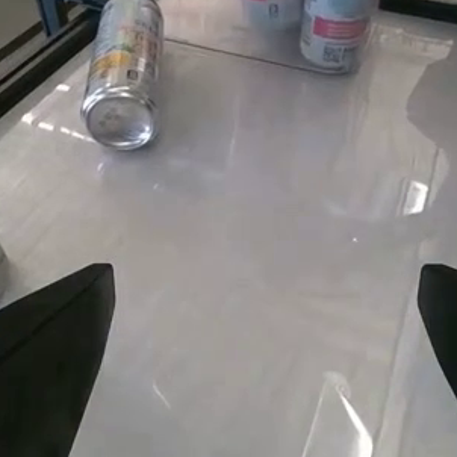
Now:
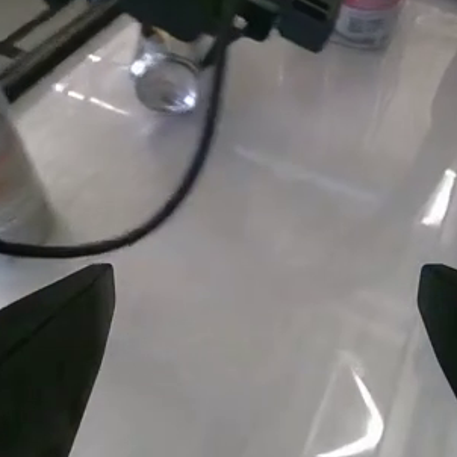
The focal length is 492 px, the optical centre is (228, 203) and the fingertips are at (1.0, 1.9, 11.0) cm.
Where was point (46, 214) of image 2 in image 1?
out of view
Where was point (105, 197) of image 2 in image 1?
[62, 245]
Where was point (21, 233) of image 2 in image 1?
out of view
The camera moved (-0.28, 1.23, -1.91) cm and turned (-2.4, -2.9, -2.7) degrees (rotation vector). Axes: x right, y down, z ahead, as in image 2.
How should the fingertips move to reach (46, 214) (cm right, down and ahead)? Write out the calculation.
Same point in image 1: out of view, so can't triangulate
Depth by eye ≈ 31.2 cm
Right of the camera = (x - centre x) · depth / focal length = (46 - 228) · 31.2 / 492 = -11.5 cm
Down from the camera = (y - centre y) · depth / focal length = (214 - 203) · 31.2 / 492 = 0.7 cm
Offset = (right, down, depth) - fingertips = (-11.5, 0.7, 31.2) - (1.0, 1.9, 11.0) = (-12.5, -1.2, 20.2) cm
Is that point where the fingertips would close? no
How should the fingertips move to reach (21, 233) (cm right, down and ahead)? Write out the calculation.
Same point in image 1: out of view, so can't triangulate
Depth by eye ≈ 29.6 cm
Right of the camera = (x - centre x) · depth / focal length = (21 - 228) · 29.6 / 492 = -12.5 cm
Down from the camera = (y - centre y) · depth / focal length = (233 - 203) · 29.6 / 492 = 1.8 cm
Offset = (right, down, depth) - fingertips = (-12.5, 1.8, 29.6) - (1.0, 1.9, 11.0) = (-13.5, -0.1, 18.6) cm
Is that point where the fingertips would close? no
